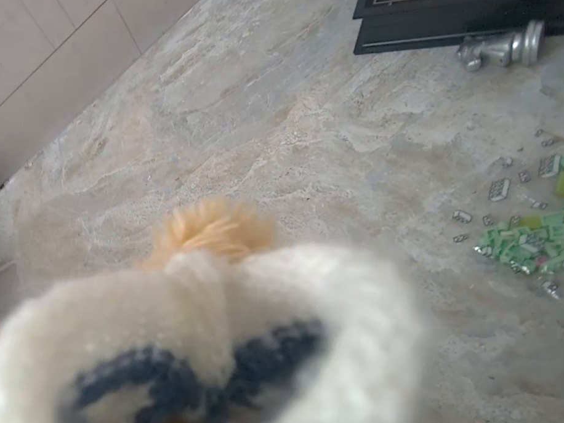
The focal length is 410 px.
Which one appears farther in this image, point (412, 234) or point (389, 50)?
point (389, 50)

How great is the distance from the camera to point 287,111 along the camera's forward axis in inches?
17.98

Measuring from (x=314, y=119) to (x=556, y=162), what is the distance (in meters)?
0.175

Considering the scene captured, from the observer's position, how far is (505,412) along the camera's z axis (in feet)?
0.994

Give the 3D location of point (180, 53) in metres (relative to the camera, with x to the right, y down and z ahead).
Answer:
(-0.128, -0.180, 0.535)

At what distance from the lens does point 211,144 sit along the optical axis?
0.457 metres

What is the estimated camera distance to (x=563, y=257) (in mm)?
343

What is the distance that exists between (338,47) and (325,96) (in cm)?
5.7

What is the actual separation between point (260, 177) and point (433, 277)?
0.546ft

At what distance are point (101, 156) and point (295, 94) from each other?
22.6 centimetres

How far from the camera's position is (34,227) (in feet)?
1.488

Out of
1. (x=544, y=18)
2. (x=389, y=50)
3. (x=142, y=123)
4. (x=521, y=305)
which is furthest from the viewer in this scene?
(x=142, y=123)

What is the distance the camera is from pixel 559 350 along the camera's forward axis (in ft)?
1.044

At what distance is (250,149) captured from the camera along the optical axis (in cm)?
44.3

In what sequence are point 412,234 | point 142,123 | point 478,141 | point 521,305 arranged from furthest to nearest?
1. point 142,123
2. point 478,141
3. point 412,234
4. point 521,305

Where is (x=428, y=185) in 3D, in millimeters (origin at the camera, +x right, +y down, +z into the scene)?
(105, -14, 389)

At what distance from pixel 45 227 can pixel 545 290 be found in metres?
0.457

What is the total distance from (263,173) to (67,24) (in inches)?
13.51

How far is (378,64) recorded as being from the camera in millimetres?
460

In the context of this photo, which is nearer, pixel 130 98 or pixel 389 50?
pixel 389 50

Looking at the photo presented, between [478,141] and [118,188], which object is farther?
[118,188]

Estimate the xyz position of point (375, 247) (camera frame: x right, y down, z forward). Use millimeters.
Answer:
(67, 30, 370)

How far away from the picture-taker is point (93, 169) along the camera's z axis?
18.81 inches
